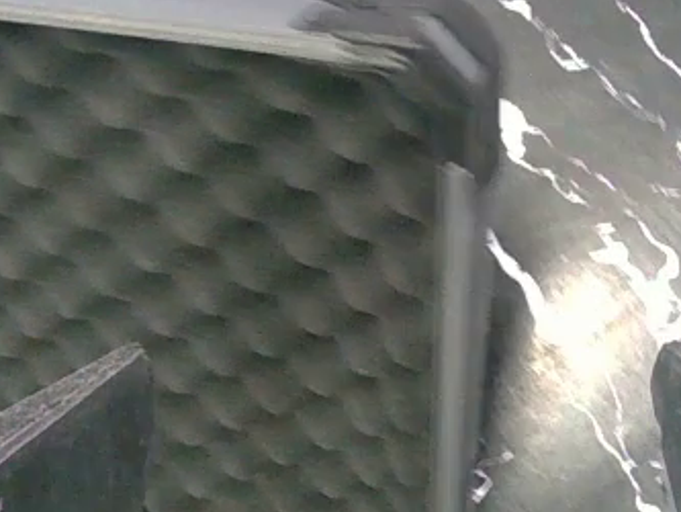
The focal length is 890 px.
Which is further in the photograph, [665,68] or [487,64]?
[665,68]

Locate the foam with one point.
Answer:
(1,218)

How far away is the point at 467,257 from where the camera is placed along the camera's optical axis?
0.200 metres

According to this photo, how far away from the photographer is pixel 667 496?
0.330m

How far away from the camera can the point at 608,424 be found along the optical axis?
0.341 m

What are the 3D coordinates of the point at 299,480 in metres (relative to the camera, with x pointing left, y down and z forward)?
(0.013, 0.075, 0.299)

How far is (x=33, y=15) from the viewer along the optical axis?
0.654 feet

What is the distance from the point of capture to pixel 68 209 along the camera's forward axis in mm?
261

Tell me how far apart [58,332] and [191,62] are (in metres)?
0.121

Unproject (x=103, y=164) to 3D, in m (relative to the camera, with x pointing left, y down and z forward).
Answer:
(0.063, -0.025, 0.246)

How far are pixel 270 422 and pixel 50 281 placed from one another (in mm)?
81

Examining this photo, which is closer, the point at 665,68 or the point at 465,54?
the point at 465,54

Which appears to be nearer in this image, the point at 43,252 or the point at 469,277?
the point at 469,277

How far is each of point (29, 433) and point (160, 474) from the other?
0.221 metres

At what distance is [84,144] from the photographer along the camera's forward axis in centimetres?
24.4

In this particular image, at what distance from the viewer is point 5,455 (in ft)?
0.326

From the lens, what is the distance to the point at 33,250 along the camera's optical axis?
27.7cm

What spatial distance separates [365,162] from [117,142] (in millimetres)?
69
